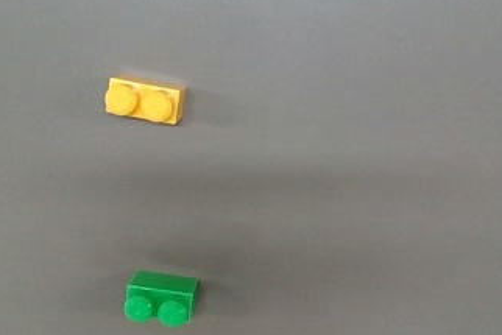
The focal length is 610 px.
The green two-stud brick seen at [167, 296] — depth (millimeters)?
about 573 mm
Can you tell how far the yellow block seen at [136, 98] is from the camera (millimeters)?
about 528 mm
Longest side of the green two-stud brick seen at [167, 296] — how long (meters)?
about 0.063 m
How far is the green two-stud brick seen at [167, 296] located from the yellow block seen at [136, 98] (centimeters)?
about 18.9 cm
